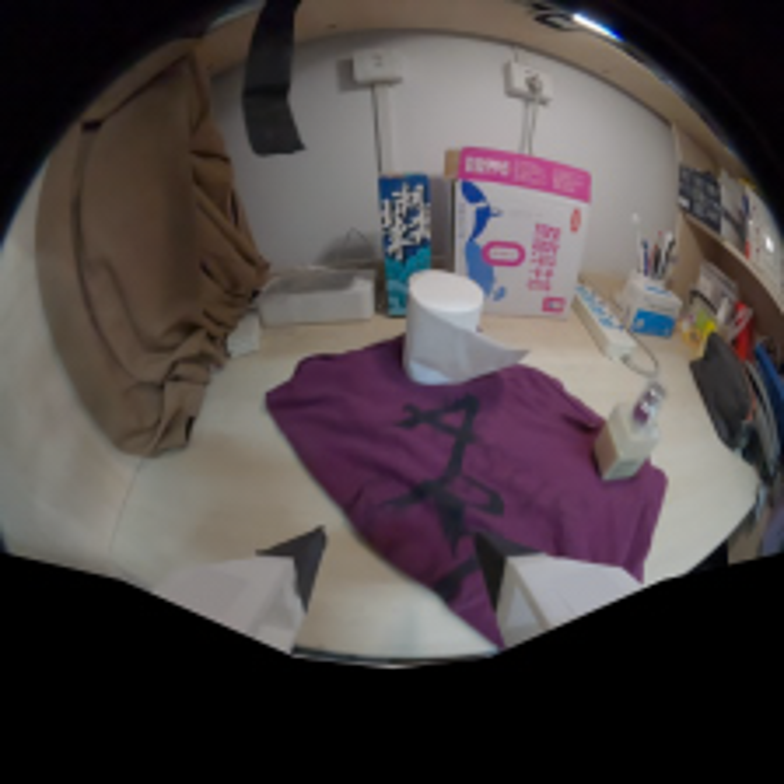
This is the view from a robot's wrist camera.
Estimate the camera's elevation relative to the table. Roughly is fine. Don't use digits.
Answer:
Twenty-six centimetres.
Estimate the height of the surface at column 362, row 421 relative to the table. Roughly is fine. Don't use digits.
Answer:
Two centimetres.
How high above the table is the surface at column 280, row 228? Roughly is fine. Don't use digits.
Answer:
Fourteen centimetres.
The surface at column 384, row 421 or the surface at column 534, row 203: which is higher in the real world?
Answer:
The surface at column 534, row 203.
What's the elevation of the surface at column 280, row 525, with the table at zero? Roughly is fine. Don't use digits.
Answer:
Zero centimetres.
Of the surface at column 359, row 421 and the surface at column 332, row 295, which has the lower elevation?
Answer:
The surface at column 359, row 421.
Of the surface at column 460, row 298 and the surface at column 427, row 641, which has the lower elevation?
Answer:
The surface at column 427, row 641.
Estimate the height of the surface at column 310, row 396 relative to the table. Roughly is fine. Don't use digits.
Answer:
Three centimetres.
